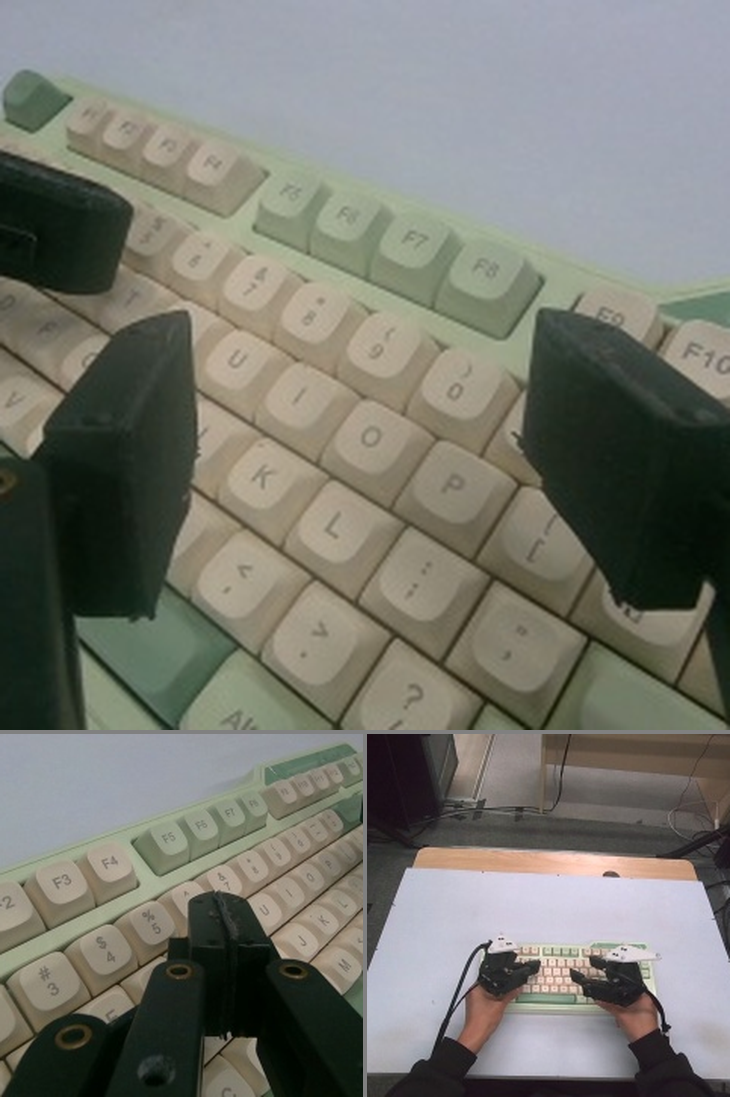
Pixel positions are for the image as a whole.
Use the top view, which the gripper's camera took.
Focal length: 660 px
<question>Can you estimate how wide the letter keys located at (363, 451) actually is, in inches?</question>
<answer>Around 0.6 inches</answer>
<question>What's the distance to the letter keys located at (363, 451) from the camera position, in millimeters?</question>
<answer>Around 135 millimeters</answer>
